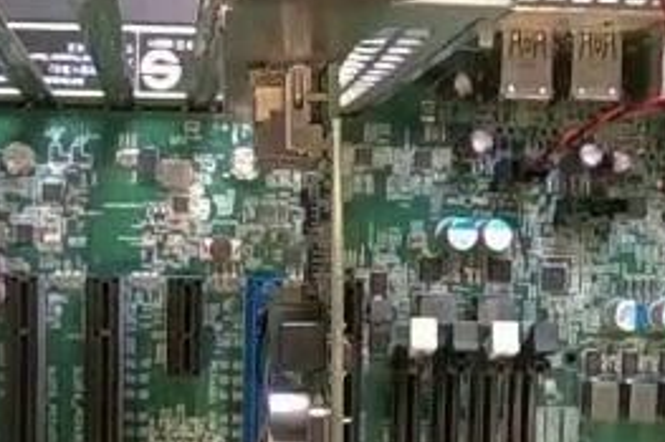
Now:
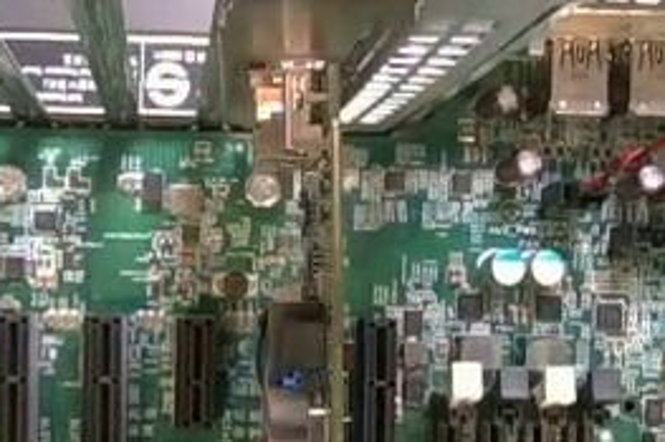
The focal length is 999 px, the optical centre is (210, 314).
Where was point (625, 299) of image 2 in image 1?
[568, 262]
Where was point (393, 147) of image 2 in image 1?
[361, 127]
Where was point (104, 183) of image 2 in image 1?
[104, 158]
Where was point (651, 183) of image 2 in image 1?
[589, 159]
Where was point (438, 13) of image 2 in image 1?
[382, 23]
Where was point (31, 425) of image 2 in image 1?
[40, 373]
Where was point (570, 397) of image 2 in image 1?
[514, 349]
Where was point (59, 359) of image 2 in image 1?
[64, 315]
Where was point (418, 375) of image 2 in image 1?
[383, 329]
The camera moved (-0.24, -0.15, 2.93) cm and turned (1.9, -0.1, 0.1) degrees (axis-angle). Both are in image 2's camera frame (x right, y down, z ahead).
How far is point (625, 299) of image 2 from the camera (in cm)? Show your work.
In image 1: (568, 262)
Lens distortion: small
Corrected for the turn = (568, 262) rotated by (-1.9, 0.1, -0.1) degrees = (569, 295)
Shift in x = 569 − 625 = -56 px
Pixels from centre = 569 − 210 = 359 px
Depth = (focal length × move right − pixels from centre × move ahead) ÷ shift = (999 × (-0.24) − 359 × 2.93) ÷ (-56) = (-239.76 − 1051.87) ÷ (-56) = -1291.63 ÷ (-56) = 23.1 cm
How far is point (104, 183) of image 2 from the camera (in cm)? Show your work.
In image 1: (104, 158)
Lens distortion: small
Corrected for the turn = (104, 158) rotated by (-1.9, 0.1, -0.1) degrees = (106, 192)
Shift in y = 192 − 183 = 9 px, too small to triangulate
Estimated depth ≈ 22.9 cm
